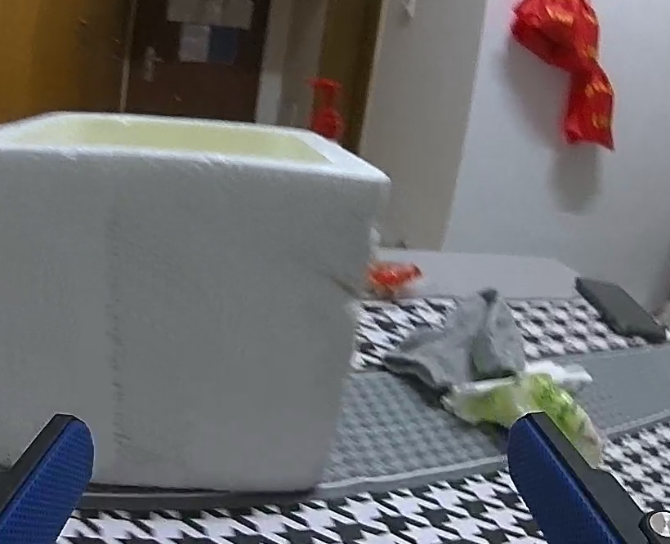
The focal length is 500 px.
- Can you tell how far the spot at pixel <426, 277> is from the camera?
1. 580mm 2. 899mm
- 1
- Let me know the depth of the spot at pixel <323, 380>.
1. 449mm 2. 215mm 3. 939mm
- 2
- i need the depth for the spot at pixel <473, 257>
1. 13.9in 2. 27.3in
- 2
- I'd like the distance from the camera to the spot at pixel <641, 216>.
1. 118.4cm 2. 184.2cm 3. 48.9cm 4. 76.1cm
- 2
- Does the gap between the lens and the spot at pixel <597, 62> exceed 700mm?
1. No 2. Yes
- 2
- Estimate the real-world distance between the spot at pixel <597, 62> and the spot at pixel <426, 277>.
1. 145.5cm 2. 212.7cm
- 1
